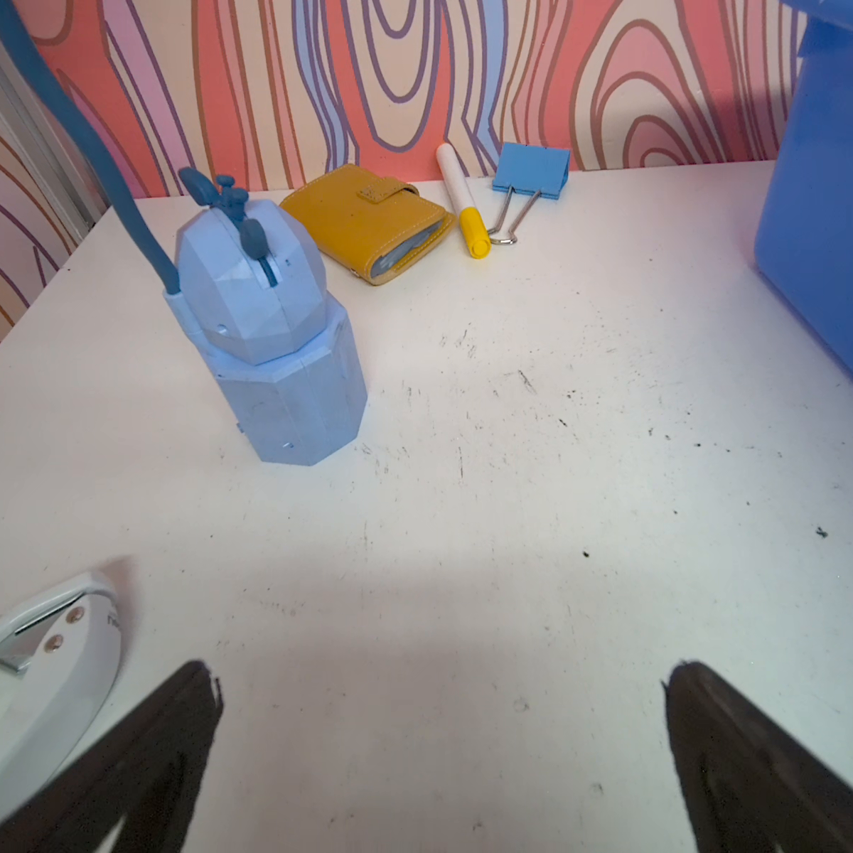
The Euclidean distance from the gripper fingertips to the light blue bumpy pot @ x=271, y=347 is 5 inches.
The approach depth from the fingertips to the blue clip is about 13 inches.
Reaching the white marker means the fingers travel 1 inch to the right, 3 inches up and 12 inches forward.
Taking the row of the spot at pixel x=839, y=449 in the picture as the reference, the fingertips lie below it.
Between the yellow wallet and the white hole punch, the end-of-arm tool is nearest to the white hole punch.
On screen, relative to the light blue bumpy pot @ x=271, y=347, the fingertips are lower.
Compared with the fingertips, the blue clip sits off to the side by 3 inches to the right.
